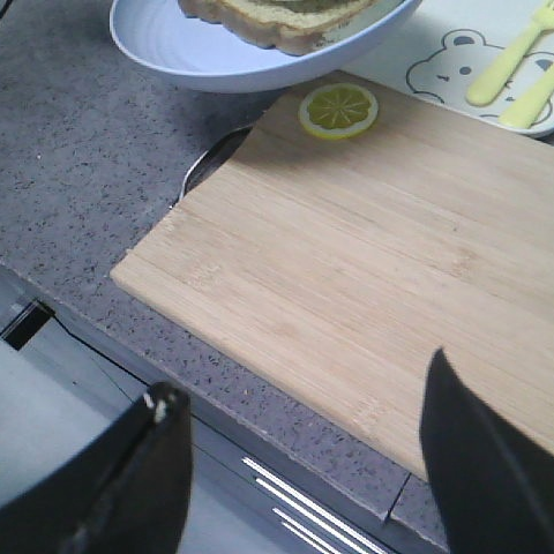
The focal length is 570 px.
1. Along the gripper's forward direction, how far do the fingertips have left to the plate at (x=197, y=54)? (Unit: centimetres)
Approximately 34.4cm.
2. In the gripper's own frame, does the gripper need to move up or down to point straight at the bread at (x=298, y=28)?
In the gripper's own frame, pointing straight at the bread at (x=298, y=28) requires the gripper to move up.
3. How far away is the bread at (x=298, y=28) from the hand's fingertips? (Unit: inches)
Something like 12.6in.
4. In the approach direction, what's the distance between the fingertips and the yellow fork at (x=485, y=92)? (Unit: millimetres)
I'd say 356mm.
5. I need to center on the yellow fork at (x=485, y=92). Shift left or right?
It's right for the yellow fork at (x=485, y=92).
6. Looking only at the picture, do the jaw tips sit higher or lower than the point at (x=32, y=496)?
The jaw tips are higher in the picture.
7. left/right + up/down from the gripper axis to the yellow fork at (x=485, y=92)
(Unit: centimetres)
To center the yellow fork at (x=485, y=92) on the tool axis, the gripper moves 14.2cm to the right and 4.0cm up.
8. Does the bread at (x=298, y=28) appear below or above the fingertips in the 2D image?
The bread at (x=298, y=28) appears above the fingertips in the 2D image.
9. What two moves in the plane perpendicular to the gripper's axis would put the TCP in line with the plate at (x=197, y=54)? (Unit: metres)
The in-plane displacement from the gripper axis to the plate at (x=197, y=54) amounts to 0.073m to the left and 0.067m up.
